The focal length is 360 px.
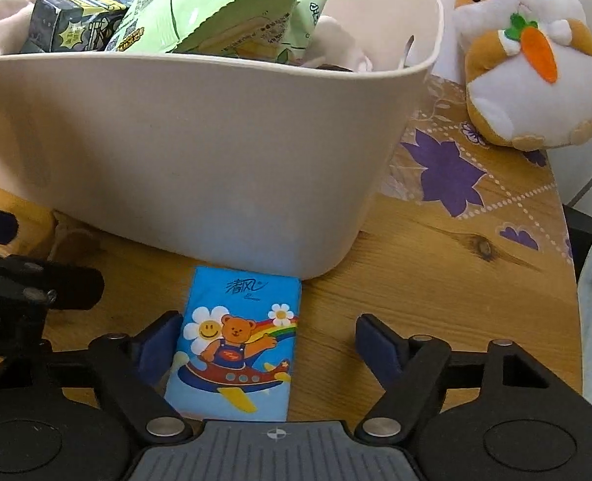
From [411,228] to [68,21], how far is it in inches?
8.20

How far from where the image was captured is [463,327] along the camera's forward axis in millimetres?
176

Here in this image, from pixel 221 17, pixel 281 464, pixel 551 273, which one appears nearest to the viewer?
pixel 281 464

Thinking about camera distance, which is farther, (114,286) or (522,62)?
(522,62)

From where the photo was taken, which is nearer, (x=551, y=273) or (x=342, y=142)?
(x=342, y=142)

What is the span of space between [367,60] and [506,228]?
0.147 metres

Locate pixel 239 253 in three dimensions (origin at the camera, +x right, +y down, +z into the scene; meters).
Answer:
(-0.023, 0.005, 0.148)

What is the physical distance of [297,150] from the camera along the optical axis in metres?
0.097

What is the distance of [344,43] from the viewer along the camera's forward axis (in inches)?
8.20

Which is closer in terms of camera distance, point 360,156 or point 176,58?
point 176,58

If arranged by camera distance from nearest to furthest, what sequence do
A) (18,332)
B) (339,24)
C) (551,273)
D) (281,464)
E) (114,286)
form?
(281,464)
(18,332)
(114,286)
(551,273)
(339,24)

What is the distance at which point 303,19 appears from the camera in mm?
150

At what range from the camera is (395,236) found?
205 millimetres

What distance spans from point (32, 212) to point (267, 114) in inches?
7.31

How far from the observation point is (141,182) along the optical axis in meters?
0.122

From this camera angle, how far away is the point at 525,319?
18.2 centimetres

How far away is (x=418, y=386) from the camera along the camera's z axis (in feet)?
0.236

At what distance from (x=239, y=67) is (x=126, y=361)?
7.3 cm

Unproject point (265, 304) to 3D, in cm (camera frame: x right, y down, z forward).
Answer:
(-1.1, 2.4, 13.5)

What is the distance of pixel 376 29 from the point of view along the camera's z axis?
0.217m

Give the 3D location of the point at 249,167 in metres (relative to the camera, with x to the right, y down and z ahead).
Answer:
(-0.014, -0.021, 0.105)

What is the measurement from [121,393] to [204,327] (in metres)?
0.063

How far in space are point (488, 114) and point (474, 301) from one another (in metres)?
0.151
